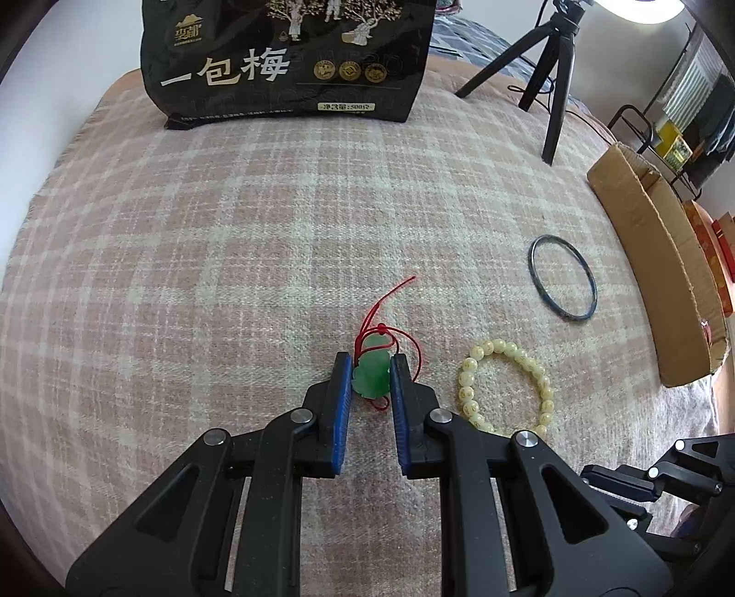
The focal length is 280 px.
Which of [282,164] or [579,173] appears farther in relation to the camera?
[579,173]

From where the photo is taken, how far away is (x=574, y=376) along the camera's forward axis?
138 mm

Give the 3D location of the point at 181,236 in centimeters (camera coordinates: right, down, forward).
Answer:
(-11.1, -3.1, 14.0)

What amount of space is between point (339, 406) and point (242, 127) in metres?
0.22

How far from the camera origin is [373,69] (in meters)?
0.17

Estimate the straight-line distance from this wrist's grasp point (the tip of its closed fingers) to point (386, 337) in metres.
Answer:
0.01

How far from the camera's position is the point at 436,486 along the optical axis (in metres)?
0.11

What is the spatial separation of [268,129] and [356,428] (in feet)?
0.72

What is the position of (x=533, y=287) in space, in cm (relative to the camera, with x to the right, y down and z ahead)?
(10.6, -0.2, 16.0)

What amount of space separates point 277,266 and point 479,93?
13.34 inches

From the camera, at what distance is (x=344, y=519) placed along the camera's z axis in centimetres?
9.6

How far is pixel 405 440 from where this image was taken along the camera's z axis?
71mm

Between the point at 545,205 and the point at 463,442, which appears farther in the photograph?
the point at 545,205

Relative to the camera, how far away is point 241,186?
160 millimetres

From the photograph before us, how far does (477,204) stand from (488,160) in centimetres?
6.5

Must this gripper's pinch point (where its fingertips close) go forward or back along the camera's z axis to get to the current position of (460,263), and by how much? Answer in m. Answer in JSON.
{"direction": "forward", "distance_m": 0.028}

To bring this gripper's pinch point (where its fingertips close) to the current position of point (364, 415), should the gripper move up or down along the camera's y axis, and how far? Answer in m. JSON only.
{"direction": "down", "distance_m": 0.022}

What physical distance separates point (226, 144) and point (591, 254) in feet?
1.02

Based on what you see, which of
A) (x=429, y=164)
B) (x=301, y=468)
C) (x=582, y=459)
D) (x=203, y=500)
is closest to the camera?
(x=203, y=500)

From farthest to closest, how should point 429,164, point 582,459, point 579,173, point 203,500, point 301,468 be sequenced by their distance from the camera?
1. point 579,173
2. point 429,164
3. point 582,459
4. point 301,468
5. point 203,500

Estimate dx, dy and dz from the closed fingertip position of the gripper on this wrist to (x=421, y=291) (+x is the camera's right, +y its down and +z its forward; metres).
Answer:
(0.028, -0.034, 0.017)

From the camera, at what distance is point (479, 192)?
18.8 cm

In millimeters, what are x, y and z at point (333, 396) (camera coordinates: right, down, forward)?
(-11, 35, 88)

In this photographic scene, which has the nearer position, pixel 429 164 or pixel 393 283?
pixel 393 283

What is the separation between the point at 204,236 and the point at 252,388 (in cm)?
9.1

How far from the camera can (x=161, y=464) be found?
0.09 metres

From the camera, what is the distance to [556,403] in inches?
5.10
